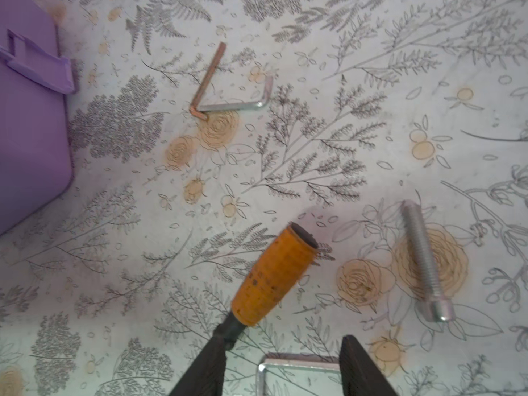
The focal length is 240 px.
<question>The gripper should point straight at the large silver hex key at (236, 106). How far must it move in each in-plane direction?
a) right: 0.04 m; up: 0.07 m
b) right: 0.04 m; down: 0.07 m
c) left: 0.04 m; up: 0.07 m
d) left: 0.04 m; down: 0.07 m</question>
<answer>c</answer>
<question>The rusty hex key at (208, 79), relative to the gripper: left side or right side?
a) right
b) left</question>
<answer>b</answer>
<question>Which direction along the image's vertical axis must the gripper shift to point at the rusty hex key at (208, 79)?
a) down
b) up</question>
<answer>b</answer>
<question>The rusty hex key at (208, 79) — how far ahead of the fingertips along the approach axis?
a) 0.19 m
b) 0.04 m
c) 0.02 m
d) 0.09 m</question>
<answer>a</answer>
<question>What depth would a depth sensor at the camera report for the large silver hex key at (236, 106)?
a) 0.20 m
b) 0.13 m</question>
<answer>a</answer>
